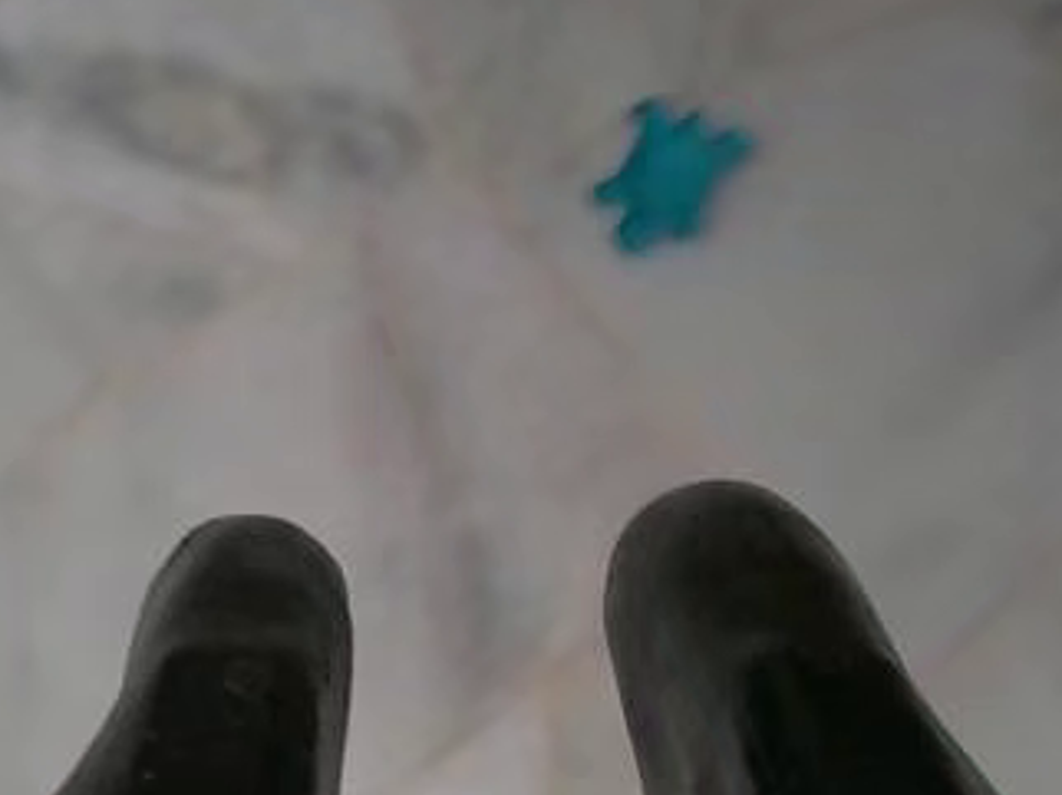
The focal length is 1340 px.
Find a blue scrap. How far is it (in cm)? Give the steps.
Location: (674, 169)
Opposite edges: (619, 162), (715, 206)
Size in the image = √((715 - 619)² + (206 - 162)²) = 106 px
Real size ≈ 6.2 cm
Depth = focal length · real size / size in the image = 1340 · 6.2 / 106 = 78.4 cm
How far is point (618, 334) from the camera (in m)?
0.760
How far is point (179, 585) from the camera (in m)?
0.093
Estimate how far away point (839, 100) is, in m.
0.798
